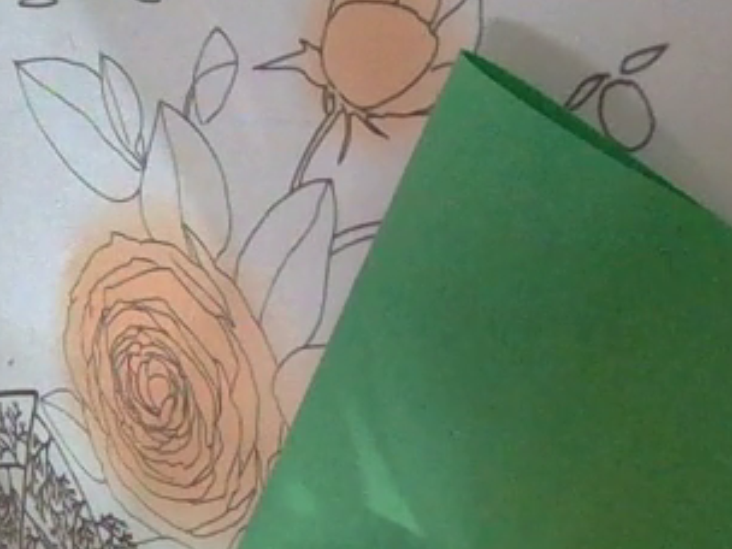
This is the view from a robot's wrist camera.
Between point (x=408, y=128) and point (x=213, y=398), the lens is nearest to point (x=408, y=128).
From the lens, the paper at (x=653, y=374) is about 75 mm away.
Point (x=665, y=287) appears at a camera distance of 73 mm.
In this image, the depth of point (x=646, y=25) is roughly 71 mm.
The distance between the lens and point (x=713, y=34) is 67 mm.
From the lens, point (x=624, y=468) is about 78 mm away.
